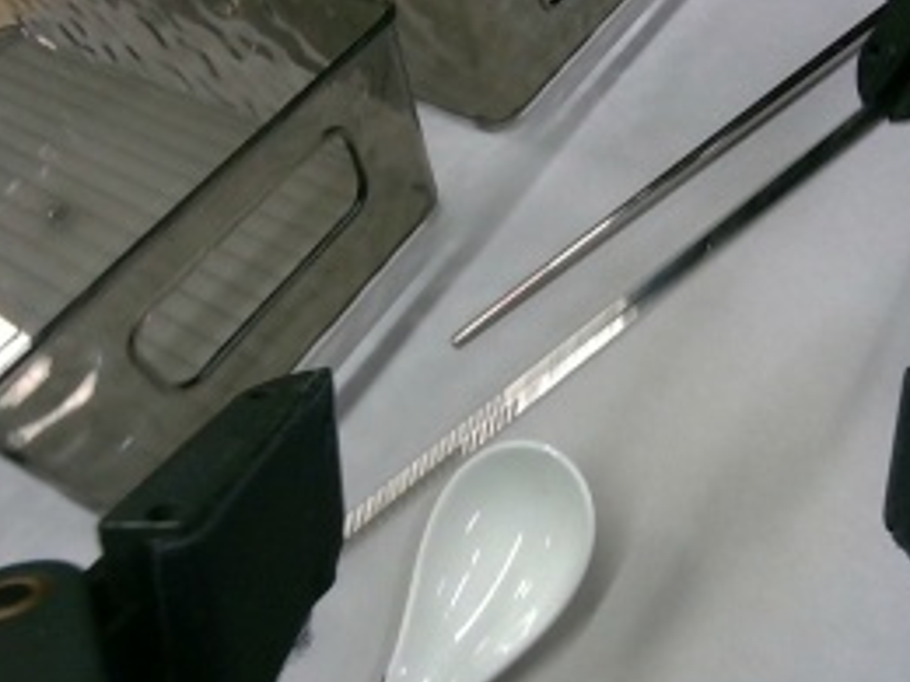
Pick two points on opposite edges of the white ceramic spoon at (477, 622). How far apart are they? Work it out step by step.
True size ≈ 3.4 cm
Endpoints: (406, 597), (531, 642)
Size in pixels = √((531 − 406)² + (642 − 597)²) = 133 px
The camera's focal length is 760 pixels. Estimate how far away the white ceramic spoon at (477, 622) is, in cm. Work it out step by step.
Depth = focal length × true size ÷ size in pixels = 760 × 3.4 ÷ 133 = 19.4 cm
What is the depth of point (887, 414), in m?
0.22
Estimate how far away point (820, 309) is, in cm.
23.9
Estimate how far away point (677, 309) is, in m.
0.24
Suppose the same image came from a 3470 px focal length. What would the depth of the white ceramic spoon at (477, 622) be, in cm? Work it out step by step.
Depth = focal length × true size ÷ size in pixels = 3470 × 3.4 ÷ 133 = 88.7 cm
